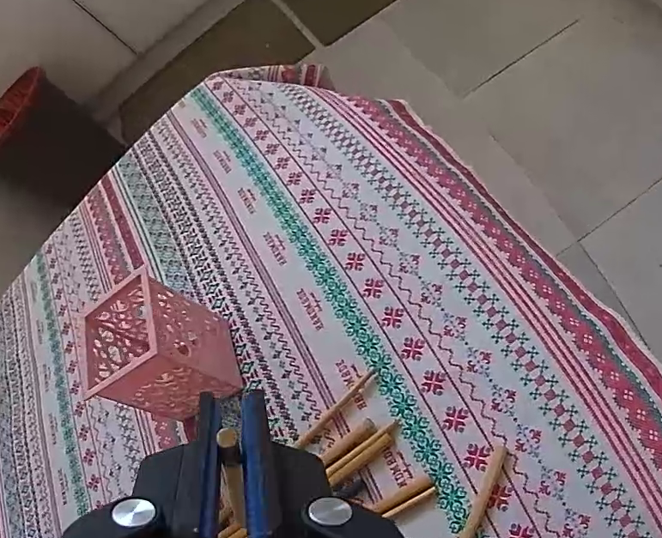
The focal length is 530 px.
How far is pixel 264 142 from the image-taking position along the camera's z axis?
0.52m

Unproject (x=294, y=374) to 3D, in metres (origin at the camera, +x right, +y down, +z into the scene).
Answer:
(-0.026, 0.078, 0.385)

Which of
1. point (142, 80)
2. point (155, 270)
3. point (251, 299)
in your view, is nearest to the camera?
point (251, 299)

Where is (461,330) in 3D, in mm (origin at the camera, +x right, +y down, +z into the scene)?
(86, 39, 338)

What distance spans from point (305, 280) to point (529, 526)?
0.817ft

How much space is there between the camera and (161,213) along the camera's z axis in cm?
54.7

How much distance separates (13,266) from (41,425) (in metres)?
0.60

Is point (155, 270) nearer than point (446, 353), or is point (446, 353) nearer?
point (446, 353)

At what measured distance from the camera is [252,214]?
480mm

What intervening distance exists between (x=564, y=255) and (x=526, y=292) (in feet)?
1.01

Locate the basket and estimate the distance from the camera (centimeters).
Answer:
(155, 353), 32.1 centimeters

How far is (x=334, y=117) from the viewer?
19.04 inches

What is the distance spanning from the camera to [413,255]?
1.244ft

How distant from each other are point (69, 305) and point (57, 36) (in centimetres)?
84.4

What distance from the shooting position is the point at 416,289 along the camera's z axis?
0.37 meters

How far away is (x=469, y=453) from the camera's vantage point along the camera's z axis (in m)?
0.30

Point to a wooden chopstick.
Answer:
[229, 468]

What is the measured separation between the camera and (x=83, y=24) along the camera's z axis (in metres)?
1.06

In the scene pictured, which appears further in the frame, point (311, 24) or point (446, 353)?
point (311, 24)
